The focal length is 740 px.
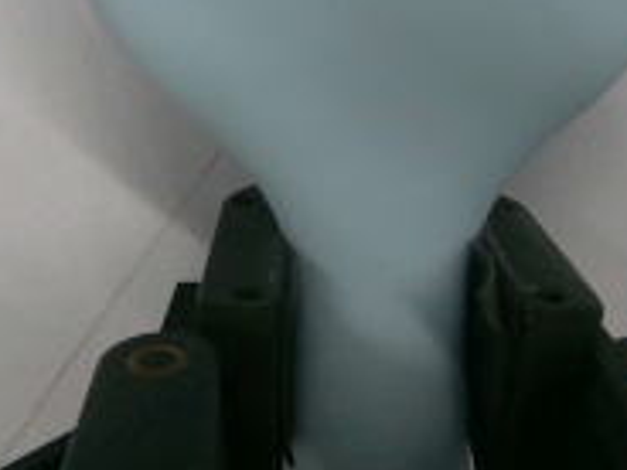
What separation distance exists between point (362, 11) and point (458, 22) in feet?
0.04

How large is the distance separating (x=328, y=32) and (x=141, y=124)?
0.04 m

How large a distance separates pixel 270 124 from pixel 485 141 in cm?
2.5

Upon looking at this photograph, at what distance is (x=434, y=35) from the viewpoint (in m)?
0.08

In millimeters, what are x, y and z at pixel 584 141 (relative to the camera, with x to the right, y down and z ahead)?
(42, -14, 114)

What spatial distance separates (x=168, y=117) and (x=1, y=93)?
0.03m

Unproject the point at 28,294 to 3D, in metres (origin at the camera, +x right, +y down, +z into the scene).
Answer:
(-0.042, 0.009, 0.109)

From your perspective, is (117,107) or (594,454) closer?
(594,454)

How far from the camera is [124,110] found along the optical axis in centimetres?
11.0

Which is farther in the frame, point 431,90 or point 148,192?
point 148,192

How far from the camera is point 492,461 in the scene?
0.273 ft

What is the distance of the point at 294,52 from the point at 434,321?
3.6cm

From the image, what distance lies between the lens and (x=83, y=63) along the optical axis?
0.11 metres

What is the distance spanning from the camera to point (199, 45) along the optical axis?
84 mm

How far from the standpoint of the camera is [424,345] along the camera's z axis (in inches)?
3.55

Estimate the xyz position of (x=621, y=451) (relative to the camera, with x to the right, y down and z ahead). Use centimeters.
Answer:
(2.7, 1.9, 6.6)

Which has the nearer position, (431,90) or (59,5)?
(431,90)

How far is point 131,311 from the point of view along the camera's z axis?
0.11 metres

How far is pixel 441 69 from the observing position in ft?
0.28

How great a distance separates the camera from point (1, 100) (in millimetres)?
109
